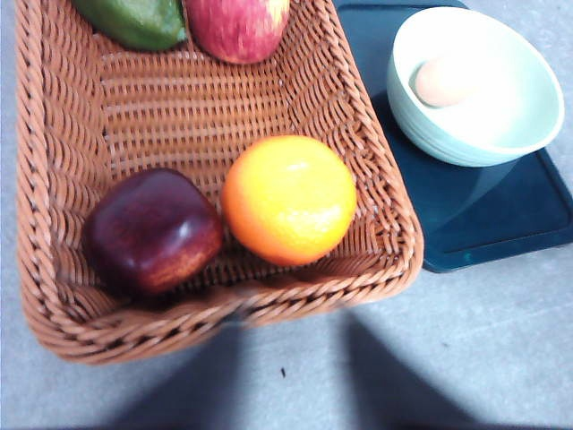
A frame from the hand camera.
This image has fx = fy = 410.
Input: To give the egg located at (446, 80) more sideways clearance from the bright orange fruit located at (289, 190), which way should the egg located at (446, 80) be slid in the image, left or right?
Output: Right.
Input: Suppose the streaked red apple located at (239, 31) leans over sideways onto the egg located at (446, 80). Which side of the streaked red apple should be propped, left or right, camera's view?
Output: Right.
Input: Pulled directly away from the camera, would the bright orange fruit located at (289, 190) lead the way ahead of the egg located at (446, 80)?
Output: No.
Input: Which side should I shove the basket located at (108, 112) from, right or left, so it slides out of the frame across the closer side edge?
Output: Right.
